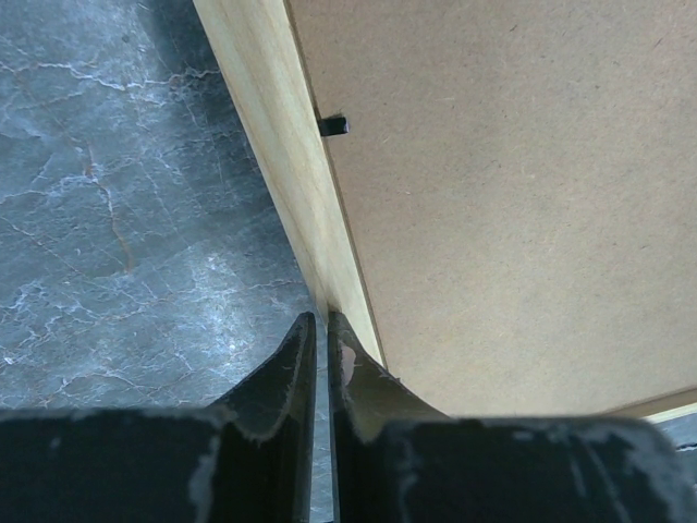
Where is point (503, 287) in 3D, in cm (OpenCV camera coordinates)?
(5.4, 0.9, 16.8)

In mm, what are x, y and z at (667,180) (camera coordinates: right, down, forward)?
(97, -25, 148)

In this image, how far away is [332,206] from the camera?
12.3 cm

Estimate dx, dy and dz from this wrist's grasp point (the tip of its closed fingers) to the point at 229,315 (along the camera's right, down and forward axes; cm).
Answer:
(-3.1, -0.1, 0.9)

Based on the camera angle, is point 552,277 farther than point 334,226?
Yes

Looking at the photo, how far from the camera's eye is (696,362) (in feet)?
0.79

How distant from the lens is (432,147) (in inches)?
4.83

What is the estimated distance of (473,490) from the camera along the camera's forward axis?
31 millimetres

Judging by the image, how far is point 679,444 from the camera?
1.167 feet

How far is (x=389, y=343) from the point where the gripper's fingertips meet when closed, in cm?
4.1

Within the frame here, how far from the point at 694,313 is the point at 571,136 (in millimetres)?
131

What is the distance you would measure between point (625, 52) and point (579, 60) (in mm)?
11

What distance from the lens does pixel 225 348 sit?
0.17 m

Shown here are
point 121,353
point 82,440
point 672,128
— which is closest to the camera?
point 82,440

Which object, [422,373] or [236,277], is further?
[422,373]

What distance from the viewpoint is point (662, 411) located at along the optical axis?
268mm

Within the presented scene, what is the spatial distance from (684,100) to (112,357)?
7.50 inches

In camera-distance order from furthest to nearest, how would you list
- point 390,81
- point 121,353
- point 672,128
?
point 121,353, point 672,128, point 390,81

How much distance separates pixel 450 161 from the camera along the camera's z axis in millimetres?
127

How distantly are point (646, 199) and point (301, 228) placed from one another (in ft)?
0.36

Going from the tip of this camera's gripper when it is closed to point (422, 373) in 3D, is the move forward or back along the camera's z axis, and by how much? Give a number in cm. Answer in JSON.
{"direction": "forward", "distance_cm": 5.0}

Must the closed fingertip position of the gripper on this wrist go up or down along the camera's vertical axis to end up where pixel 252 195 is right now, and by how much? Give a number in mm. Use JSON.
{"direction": "up", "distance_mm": 37}

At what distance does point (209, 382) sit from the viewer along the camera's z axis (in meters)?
0.18

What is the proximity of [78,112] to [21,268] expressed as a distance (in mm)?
53

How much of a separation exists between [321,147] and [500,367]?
0.14m

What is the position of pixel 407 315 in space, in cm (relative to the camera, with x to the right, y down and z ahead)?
(2.1, 1.9, 16.9)

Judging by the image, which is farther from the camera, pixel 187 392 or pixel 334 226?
pixel 187 392
